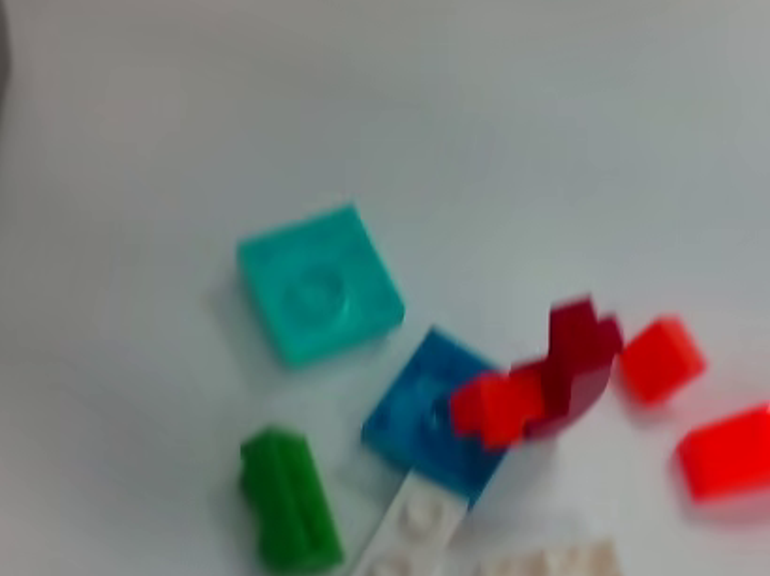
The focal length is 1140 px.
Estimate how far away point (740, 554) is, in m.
0.274
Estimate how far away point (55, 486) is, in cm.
26.0
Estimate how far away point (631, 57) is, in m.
0.326
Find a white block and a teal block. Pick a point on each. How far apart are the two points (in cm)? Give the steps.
White block: pixel (397, 565), depth ≈ 25.3 cm
Teal block: pixel (322, 289), depth ≈ 27.6 cm
Difference in the image plane ≈ 6.7 cm
Depth difference = 27.6 - 25.3 = 2.3 cm
Straight-line distance = √(difference in the image plane² + depth difference²) = √(6.7² + 2.3²) = 7.1 cm
